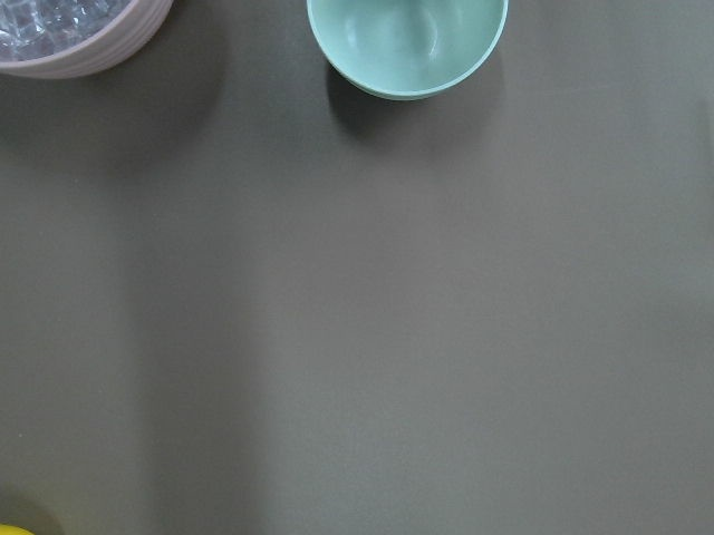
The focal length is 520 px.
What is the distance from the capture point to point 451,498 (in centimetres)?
39.6

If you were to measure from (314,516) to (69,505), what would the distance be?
18.8 cm

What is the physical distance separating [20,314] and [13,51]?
19.2cm

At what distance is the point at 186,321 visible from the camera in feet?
1.307

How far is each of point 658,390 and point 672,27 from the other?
28.4 cm

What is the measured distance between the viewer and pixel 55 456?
1.300 feet

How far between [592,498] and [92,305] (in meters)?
0.414

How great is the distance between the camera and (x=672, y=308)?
1.307 ft

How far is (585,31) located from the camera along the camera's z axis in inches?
15.82

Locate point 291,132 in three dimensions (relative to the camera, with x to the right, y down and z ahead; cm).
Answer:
(-5.2, -10.4, 40.1)

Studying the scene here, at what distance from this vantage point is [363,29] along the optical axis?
0.395 metres

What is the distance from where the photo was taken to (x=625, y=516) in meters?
0.395

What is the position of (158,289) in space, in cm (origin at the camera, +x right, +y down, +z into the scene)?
(-15.4, 1.8, 39.9)

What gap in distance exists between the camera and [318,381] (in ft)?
1.304

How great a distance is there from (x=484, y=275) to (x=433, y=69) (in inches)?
6.37

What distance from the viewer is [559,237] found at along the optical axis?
1.310 ft

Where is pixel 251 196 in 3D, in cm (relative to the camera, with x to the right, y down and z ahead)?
(-8.3, -5.4, 40.0)

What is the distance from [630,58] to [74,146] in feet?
1.441
